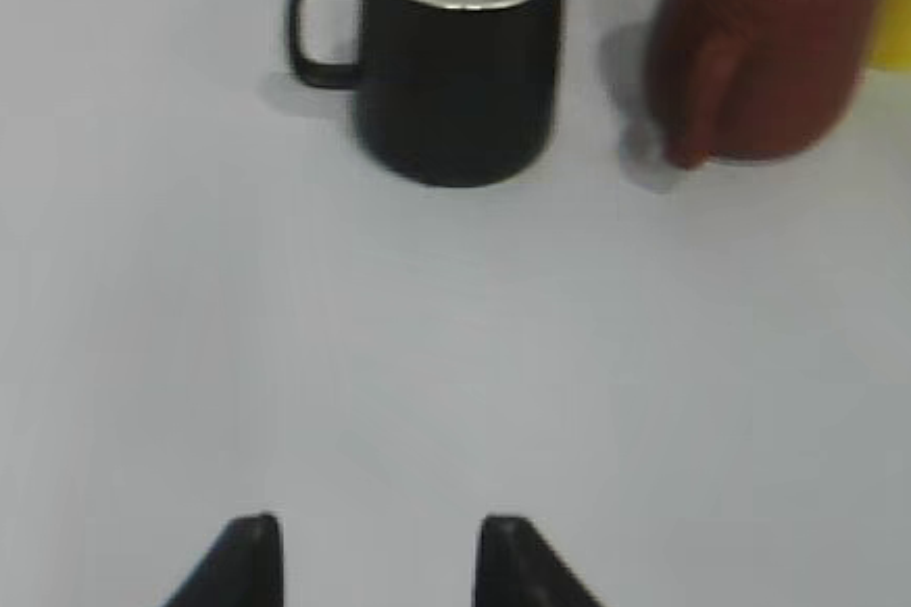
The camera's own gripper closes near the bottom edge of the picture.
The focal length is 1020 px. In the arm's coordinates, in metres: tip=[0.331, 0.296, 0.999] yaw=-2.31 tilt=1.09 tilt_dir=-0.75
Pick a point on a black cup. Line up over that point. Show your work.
Black cup: pixel (453, 38)
Going straight down, the gripper lands: below the image
Offset right in the image ≈ 0.036 m
Offset up in the image ≈ 0.278 m
Image right, in the arm's axes = (cos(yaw), sin(yaw)) = (cos(-2.31), sin(-2.31)) = (-0.674, -0.739)
Image up, in the arm's axes = (-sin(yaw), cos(yaw)) = (0.739, -0.674)
Move = offset right * image right + offset up * image up = 0.036 * (-0.674, -0.739) + 0.278 * (0.739, -0.674) = (0.181, -0.214) m
Target = tip + move = (0.331, 0.296) + (0.181, -0.214) = (0.512, 0.082) m
Distance to move = sqrt(0.181^2 + (-0.214)^2) = 0.280 m
Lined up already (within 0.02 m)? 0.280 >= 0.02, so no
